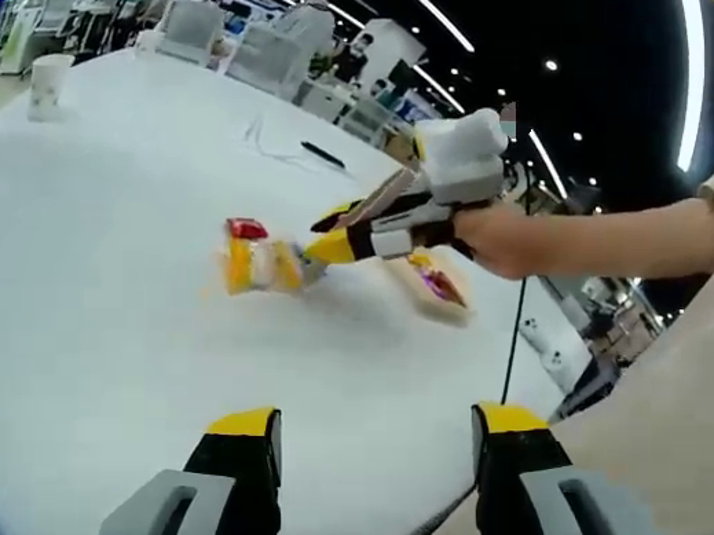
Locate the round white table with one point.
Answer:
(76, 281)

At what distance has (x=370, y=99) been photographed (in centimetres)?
280.7

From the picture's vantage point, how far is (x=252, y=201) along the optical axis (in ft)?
1.149

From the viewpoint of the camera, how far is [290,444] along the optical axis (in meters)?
0.168

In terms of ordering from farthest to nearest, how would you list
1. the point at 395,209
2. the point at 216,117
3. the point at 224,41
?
1. the point at 224,41
2. the point at 216,117
3. the point at 395,209

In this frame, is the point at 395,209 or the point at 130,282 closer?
the point at 130,282

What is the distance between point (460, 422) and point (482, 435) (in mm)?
239

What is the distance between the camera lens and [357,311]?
320mm

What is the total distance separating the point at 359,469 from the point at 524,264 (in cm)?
22.4

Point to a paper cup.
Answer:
[50, 84]

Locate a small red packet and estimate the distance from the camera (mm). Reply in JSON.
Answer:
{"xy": [248, 231], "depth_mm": 287}

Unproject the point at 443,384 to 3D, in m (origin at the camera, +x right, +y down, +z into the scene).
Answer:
(0.101, 0.137, 0.312)

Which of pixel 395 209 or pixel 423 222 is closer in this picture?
pixel 423 222

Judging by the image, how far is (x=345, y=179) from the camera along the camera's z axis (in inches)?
24.86

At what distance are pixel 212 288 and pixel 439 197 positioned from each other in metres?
0.201

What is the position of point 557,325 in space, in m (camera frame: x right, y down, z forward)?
(0.899, 0.258, 1.067)

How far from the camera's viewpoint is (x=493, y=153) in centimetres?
20.1

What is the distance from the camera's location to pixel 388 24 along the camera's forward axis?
13.445 ft

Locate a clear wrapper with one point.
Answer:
(255, 266)

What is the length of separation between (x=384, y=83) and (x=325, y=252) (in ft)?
13.460

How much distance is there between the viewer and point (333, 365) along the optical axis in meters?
0.245

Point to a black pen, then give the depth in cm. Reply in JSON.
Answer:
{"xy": [326, 157], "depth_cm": 63.1}

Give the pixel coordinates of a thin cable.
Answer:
(262, 150)
